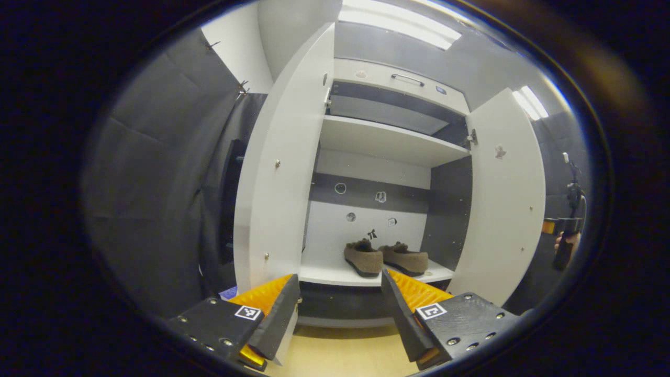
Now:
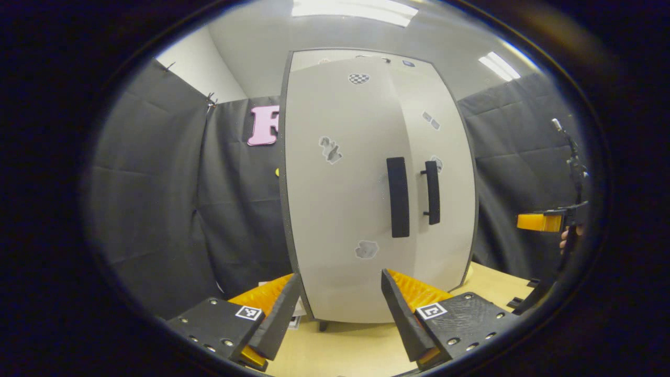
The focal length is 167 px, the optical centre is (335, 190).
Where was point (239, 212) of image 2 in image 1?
hidden
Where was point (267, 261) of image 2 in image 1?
hidden
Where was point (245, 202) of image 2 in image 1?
hidden
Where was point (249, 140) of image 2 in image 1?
hidden
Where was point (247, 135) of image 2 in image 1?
hidden
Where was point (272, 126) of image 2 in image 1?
hidden
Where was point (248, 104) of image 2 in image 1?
hidden
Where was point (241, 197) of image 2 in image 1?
hidden
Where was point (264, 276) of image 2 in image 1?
hidden
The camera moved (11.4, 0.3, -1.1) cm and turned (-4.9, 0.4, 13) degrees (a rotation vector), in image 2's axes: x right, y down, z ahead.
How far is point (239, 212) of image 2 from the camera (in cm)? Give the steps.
Same point in image 1: hidden, so can't triangulate
Estimated depth ~ 85.1 cm
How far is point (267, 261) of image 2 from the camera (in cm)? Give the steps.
Same point in image 1: hidden, so can't triangulate
Estimated depth ~ 84.3 cm
